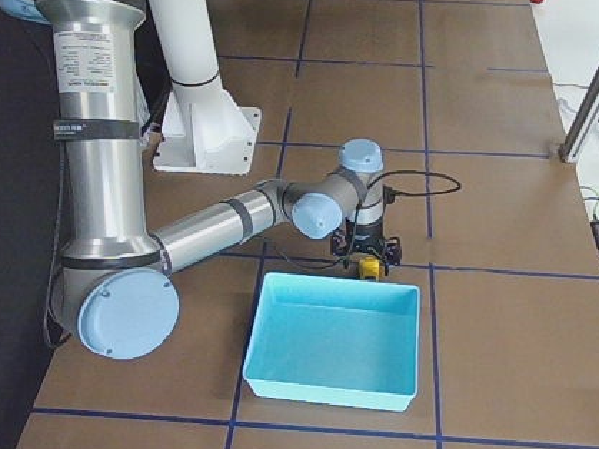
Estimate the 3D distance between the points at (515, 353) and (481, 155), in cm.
60.7
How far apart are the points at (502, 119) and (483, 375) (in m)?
0.836
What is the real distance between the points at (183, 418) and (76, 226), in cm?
52.7
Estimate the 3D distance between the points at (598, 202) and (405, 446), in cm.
94.8
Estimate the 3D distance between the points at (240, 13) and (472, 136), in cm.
97.4
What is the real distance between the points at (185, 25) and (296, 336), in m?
0.721
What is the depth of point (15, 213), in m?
1.076
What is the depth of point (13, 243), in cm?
108.8
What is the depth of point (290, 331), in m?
1.133
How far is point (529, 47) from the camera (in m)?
1.768
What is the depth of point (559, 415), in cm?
103.3
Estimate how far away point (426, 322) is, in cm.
115.2
